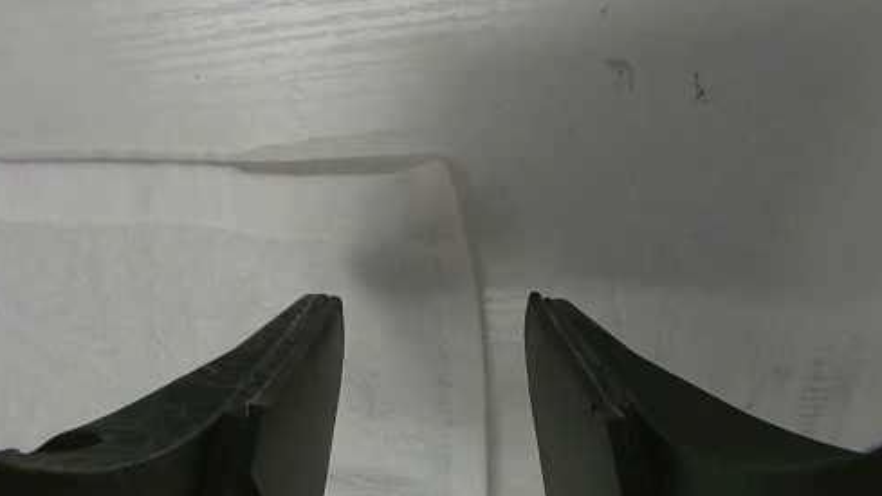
How far apart sideways are the gripper tips and the towel at <38, 294>, and in what direction?
A: 103 millimeters left
B: 103 millimeters right
A
Determine the axial distance between the fingertips and the towel at <38, 294>.
A: 11 millimeters
B: 22 millimeters
B
